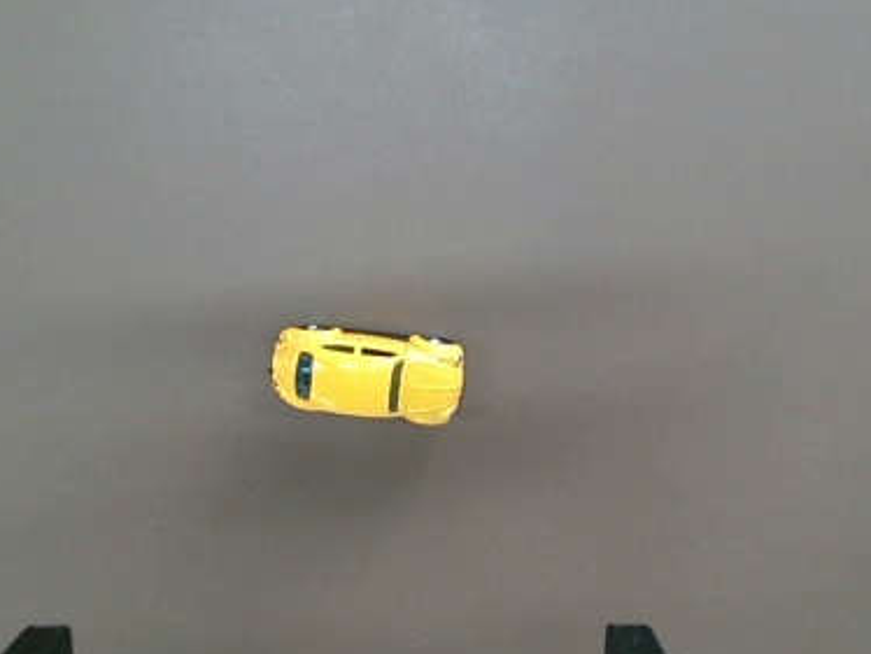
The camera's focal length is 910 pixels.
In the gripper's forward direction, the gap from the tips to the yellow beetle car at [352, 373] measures 32 cm.
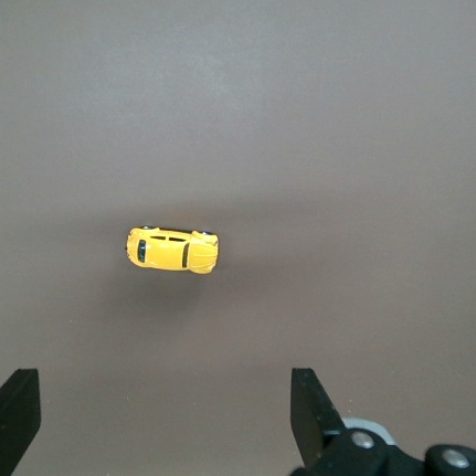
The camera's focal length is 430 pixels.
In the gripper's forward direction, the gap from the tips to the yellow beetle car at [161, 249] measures 31 cm.
